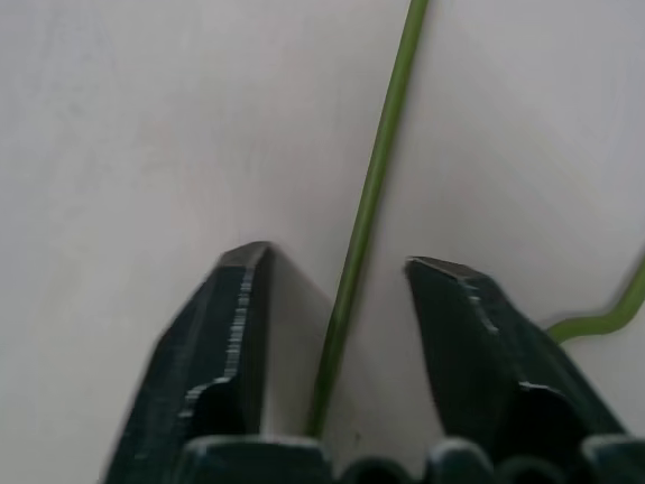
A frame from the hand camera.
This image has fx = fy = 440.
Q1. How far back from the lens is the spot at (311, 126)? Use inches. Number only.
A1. 4.2

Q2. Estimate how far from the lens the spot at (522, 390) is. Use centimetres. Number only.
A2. 6.3

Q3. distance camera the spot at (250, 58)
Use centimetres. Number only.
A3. 10.8

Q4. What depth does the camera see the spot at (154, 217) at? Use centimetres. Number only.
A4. 10.6

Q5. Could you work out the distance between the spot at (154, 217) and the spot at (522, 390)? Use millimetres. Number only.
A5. 86

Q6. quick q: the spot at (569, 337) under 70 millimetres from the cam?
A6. No.

